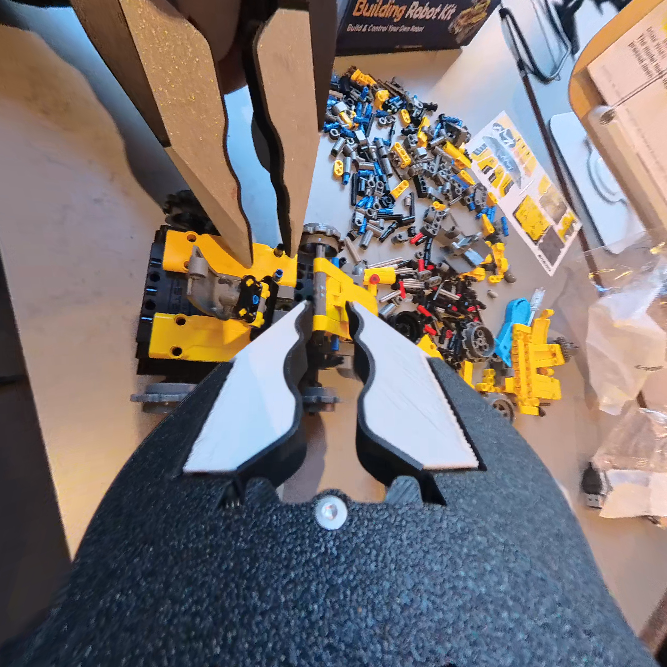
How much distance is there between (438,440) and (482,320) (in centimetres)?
25.9

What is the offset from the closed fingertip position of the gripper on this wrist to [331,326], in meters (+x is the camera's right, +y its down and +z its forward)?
(0.000, 0.010, 0.005)

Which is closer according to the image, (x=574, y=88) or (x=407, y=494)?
(x=407, y=494)

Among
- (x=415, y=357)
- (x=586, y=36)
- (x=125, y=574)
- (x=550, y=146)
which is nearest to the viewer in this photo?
(x=125, y=574)

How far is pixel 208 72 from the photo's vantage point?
10.7cm

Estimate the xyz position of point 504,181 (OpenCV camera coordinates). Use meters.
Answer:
(0.211, -0.187, 0.344)

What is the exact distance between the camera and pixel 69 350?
0.16 metres

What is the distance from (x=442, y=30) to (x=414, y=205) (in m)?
0.21

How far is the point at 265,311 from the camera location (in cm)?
15.7

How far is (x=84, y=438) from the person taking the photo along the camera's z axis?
0.15m

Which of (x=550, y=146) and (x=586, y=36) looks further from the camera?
(x=586, y=36)

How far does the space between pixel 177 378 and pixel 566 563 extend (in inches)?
6.71

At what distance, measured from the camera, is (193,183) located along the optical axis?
0.406ft

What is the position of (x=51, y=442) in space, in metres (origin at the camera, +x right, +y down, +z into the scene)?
(-0.150, 0.058, 0.149)

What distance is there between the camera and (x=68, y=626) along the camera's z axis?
0.04 m

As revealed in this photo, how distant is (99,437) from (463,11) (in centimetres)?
50.5

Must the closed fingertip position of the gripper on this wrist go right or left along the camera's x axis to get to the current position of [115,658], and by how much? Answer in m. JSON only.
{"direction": "left", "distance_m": 0.028}

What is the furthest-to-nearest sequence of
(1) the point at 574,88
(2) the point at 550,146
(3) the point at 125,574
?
(2) the point at 550,146 > (1) the point at 574,88 > (3) the point at 125,574

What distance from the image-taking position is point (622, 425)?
299 mm

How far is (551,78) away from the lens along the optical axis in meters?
0.42

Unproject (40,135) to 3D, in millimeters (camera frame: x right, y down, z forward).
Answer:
(-178, -121, 170)

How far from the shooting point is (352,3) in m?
0.23

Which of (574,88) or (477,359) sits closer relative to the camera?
(477,359)

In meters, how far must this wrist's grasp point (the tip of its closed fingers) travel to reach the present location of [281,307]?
0.04

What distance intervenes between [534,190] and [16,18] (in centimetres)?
50.0

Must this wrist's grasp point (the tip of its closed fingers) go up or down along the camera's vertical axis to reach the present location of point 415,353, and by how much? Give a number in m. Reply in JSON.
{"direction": "down", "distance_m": 0.021}

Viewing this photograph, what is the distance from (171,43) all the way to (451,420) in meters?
0.16
